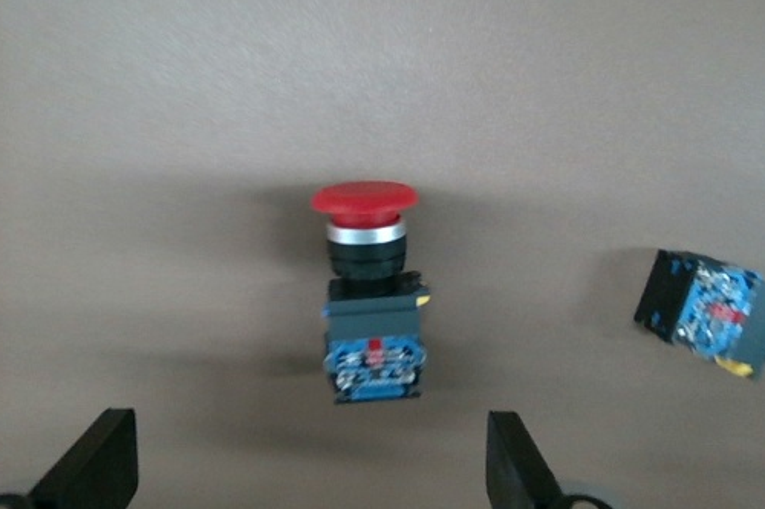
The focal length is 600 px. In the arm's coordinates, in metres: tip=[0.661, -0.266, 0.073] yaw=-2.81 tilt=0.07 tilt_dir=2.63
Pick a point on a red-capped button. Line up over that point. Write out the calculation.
Red-capped button: pixel (367, 204)
Going straight down, the gripper lands at: (316, 325)
Gap right in the image ≈ 0.020 m
Gap up in the image ≈ 0.054 m
Image right, in the arm's axes = (cos(yaw), sin(yaw)) = (cos(-2.81), sin(-2.81)) = (-0.946, -0.326)
Image up, in the arm's axes = (-sin(yaw), cos(yaw)) = (0.326, -0.946)
Move = gap right × image right + gap up × image up = 0.020 × (-0.946, -0.326) + 0.054 × (0.326, -0.946) = (-0.001, -0.058) m
Target = tip + move = (0.661, -0.266) + (-0.001, -0.058) = (0.660, -0.324) m
Distance to move = √((-0.001)² + (-0.058)²) = 0.058 m
Lined up before moving (within 0.02 m)? 0.058 ≥ 0.02, so no
